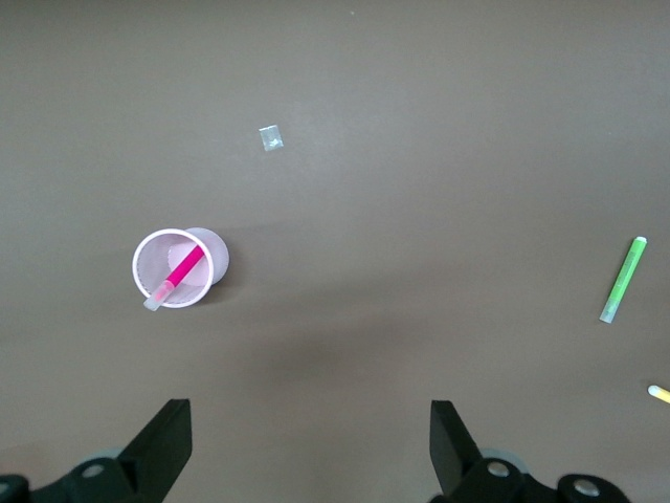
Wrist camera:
Operator: Teleop check — nudging the hand 0.58m forward, would it still be short of the pink marker? True or false?
Robot: False.
Operator: Is the pink marker on the left or right of the gripper as seen in the photo?
Robot: Horizontally, the pink marker is offset from the gripper to the left.
Operator: As viewed from the wrist camera, by how much is the small pale scrap at pixel (270,135) above or below the gripper's line? Measure in metres.
Robot: To line the gripper up with the small pale scrap at pixel (270,135) in its own frame, it must move 0.186m up.
Operator: Do I correct left or right to get aligned with the small pale scrap at pixel (270,135)?
Robot: To bring the tool in line with the small pale scrap at pixel (270,135), nudge it left.
